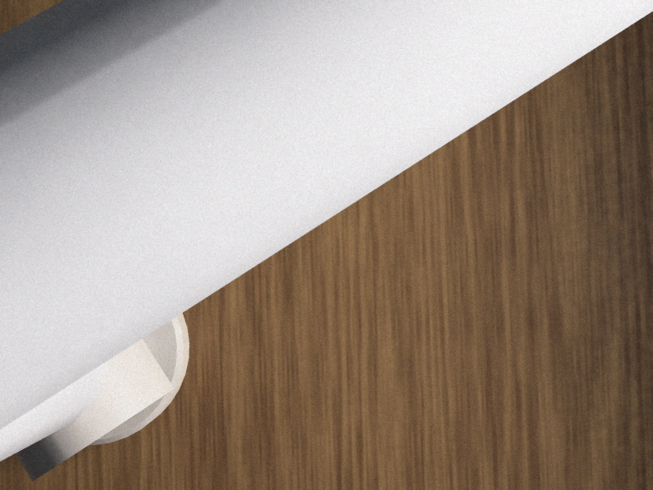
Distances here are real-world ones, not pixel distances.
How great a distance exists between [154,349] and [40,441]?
0.13m

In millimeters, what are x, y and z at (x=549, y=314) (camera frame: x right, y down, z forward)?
(168, 52, 664)

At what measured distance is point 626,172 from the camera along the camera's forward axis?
0.67 metres

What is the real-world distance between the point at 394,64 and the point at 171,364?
0.47m

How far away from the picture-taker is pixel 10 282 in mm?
178

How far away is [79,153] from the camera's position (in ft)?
0.59

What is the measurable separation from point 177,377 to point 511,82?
1.497 ft

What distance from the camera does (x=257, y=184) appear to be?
0.19 m

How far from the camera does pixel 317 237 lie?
667 millimetres

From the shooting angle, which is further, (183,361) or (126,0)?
(183,361)

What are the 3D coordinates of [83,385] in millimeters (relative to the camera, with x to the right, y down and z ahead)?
(-128, 74, 467)

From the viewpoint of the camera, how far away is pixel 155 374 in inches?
21.51

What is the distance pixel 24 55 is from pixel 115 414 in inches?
14.15

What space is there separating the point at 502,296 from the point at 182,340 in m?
0.24

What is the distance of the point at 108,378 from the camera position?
1.698 feet

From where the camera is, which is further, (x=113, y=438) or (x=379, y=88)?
(x=113, y=438)

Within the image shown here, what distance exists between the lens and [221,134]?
18.6 cm

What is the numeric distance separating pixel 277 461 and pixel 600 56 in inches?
15.39

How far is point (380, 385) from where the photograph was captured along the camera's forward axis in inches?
26.05

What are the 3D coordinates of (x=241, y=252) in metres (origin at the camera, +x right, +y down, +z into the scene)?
(-0.020, 0.002, 0.205)
